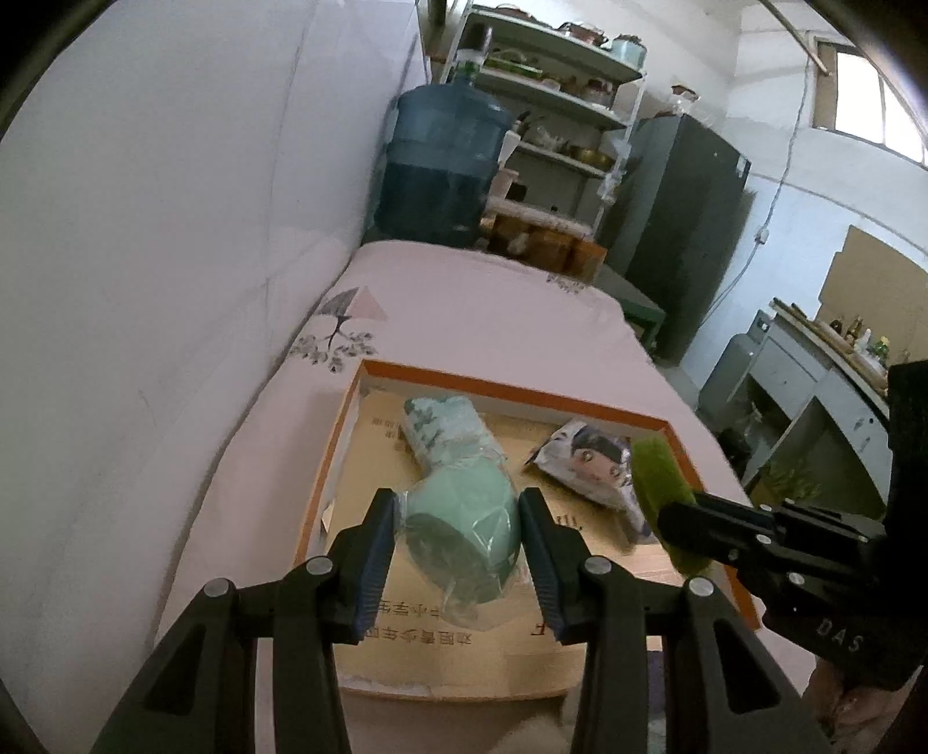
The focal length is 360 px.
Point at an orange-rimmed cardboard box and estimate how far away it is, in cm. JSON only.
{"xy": [505, 389], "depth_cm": 29.1}
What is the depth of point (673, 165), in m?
1.249
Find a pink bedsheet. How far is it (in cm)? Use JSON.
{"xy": [464, 302], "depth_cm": 50.0}
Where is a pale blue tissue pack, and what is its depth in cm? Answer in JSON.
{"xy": [447, 424], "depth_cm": 23.8}
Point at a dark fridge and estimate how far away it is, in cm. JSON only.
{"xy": [685, 221], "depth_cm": 144.7}
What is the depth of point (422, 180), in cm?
68.5
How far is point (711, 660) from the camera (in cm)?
4.0
